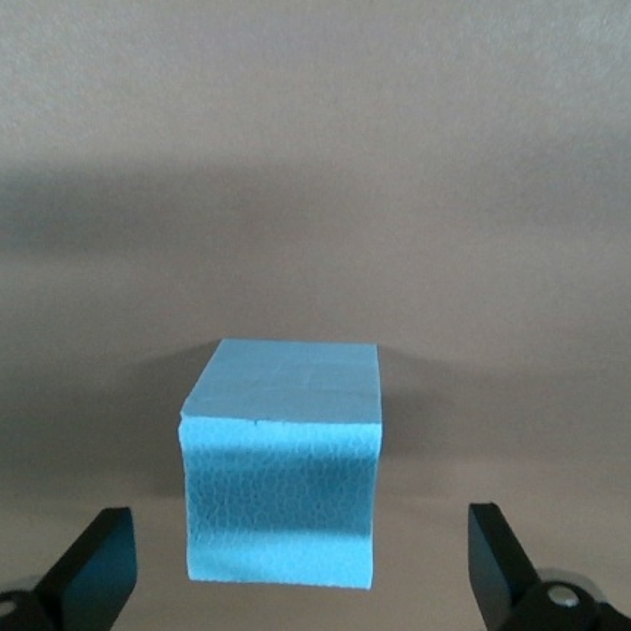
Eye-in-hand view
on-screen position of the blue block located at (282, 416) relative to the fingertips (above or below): above
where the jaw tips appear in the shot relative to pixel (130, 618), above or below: above
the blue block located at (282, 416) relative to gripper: 0.5 cm to the left; 3.2 cm up; 0.7 cm back
